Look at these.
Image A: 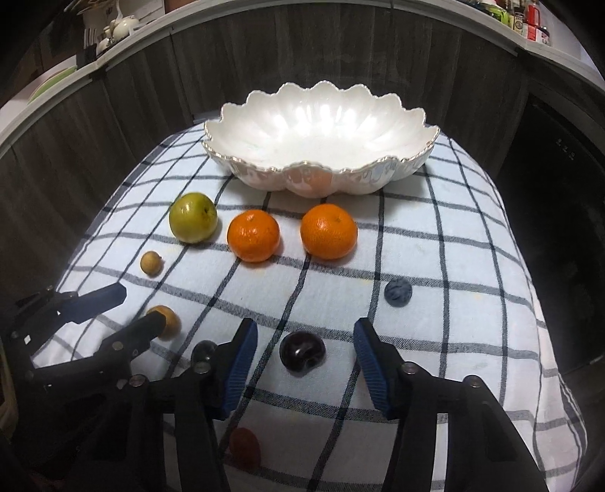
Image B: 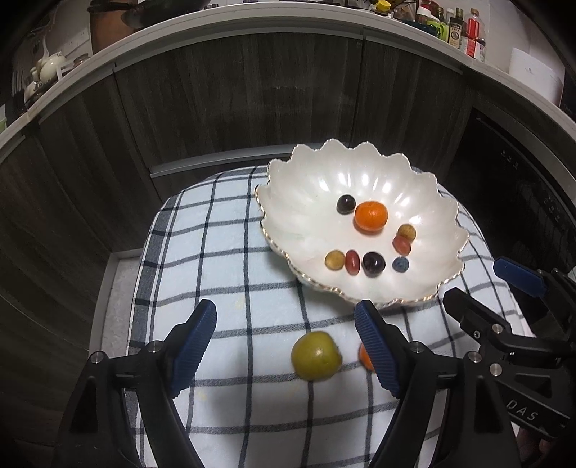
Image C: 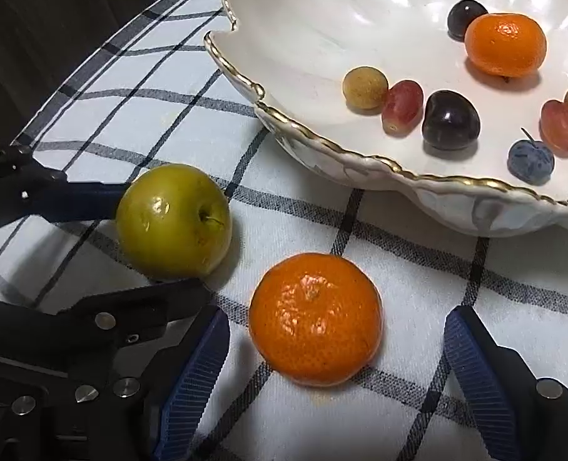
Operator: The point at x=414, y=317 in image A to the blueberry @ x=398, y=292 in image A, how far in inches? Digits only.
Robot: 1.0
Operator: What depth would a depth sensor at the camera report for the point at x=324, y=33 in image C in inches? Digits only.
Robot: 8.7
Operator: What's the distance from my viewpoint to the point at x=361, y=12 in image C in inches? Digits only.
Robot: 9.2
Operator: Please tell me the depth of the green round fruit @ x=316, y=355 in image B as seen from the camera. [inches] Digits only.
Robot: 6.7
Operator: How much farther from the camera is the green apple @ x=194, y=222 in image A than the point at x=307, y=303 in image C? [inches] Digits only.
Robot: 2.8
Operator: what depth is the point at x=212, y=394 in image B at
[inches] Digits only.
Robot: 7.0
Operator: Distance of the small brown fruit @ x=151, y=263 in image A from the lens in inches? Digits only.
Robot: 7.2
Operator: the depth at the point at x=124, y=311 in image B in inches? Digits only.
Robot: 27.4
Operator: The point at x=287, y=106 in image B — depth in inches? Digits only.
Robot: 18.2
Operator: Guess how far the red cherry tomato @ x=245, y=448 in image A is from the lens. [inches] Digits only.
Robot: 4.1
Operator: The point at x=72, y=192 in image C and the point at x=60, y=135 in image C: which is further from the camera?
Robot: point at x=60, y=135 in image C
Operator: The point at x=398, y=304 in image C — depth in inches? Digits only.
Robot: 5.5
